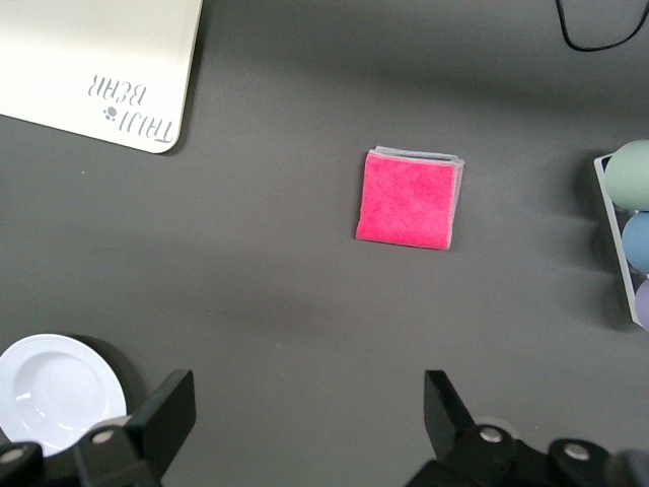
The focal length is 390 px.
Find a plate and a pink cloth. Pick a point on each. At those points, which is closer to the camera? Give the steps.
Plate: at (59, 388), depth ≈ 62.2 cm
Pink cloth: at (411, 188), depth ≈ 49.9 cm
Compare the depths: 49.9 < 62.2
Closer: pink cloth
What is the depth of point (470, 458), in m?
0.095
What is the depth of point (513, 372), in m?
0.535
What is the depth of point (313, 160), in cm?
52.5
